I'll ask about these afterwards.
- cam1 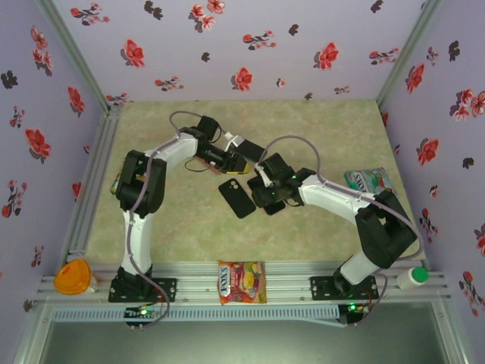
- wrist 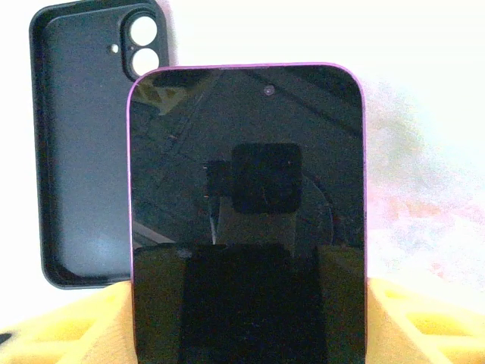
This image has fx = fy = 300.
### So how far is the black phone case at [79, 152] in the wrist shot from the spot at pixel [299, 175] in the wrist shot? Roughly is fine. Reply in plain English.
Looks like 5 inches.

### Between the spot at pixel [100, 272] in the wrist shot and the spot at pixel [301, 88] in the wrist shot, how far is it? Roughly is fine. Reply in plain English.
It comes to 6 inches.

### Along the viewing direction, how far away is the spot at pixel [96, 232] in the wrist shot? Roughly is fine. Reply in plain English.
Roughly 6 inches.

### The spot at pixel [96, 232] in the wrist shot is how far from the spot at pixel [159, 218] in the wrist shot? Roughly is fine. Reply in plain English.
About 4 inches, straight-line.

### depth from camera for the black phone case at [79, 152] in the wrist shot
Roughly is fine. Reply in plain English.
It's about 6 inches away.

